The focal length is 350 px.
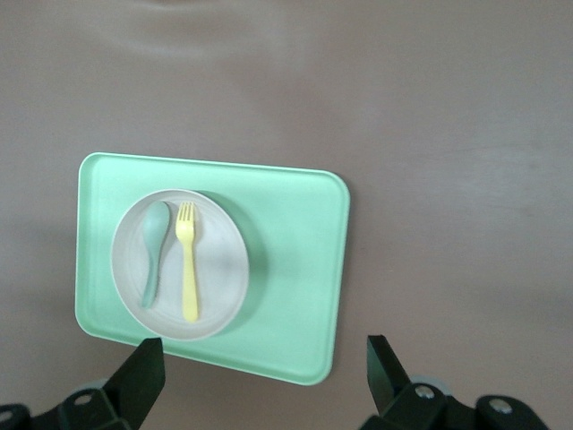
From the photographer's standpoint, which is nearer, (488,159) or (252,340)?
(488,159)

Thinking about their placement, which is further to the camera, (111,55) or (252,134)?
(111,55)

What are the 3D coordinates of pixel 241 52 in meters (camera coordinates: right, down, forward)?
(-0.059, -0.202, 0.425)

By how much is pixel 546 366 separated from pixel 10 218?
2.450 ft

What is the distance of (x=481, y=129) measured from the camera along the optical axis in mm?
368

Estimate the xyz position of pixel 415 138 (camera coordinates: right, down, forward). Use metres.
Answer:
(0.141, -0.087, 0.384)

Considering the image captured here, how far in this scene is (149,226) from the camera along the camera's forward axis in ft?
1.44

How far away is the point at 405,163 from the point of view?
389mm

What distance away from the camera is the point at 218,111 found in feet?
1.44

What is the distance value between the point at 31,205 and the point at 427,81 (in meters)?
0.58

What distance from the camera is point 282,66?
1.359ft

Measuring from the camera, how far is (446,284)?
1.276 feet

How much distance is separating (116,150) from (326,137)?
29.1cm

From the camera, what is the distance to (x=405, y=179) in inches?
15.38

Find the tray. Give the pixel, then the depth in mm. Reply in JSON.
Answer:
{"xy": [295, 270], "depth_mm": 427}

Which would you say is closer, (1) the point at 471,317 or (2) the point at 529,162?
(2) the point at 529,162

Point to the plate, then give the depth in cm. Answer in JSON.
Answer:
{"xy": [219, 270], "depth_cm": 44.8}

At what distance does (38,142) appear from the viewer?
1.671ft

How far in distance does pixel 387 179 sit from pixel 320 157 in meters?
0.08
